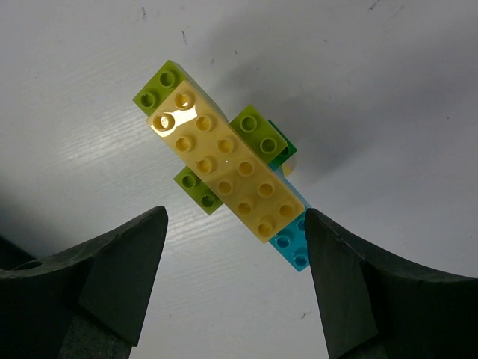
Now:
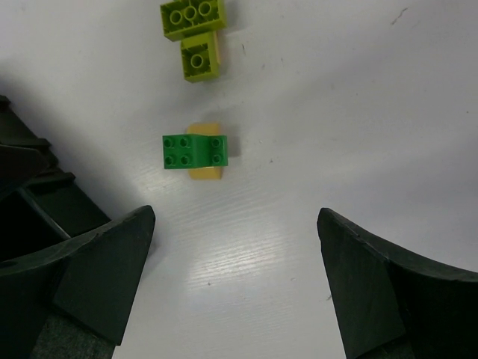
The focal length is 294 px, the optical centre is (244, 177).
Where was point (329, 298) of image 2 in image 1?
[304, 314]
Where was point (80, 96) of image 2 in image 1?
out of view
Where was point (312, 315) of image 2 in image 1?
[286, 333]
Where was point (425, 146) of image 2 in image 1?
[402, 157]
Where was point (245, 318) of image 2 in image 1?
[215, 344]
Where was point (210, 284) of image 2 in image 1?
[171, 316]
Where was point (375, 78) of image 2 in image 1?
[350, 78]
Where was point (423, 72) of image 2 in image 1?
[404, 72]
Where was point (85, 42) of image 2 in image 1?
out of view
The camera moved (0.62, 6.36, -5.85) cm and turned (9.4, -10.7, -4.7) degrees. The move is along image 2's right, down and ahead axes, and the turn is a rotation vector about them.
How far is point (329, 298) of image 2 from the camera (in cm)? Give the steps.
In image 1: (304, 314)
Lens distortion: small
With the camera's turn undone = (304, 314) rotated by (-9.4, 10.7, 4.7) degrees = (358, 397)
Shift in y = 397 − 298 = 99 px
Pixels from centre = 397 − 177 = 220 px
Depth = (focal length × move down − pixels from centre × move ahead) / shift = (294 × 6.36 − 220 × (-5.85)) / 99 = (1869.84 − (-1287)) / 99 = 3156.84 / 99 = 31.9 cm
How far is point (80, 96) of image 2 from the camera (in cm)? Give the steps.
In image 1: out of view, so can't triangulate
Depth ≈ 37.2 cm
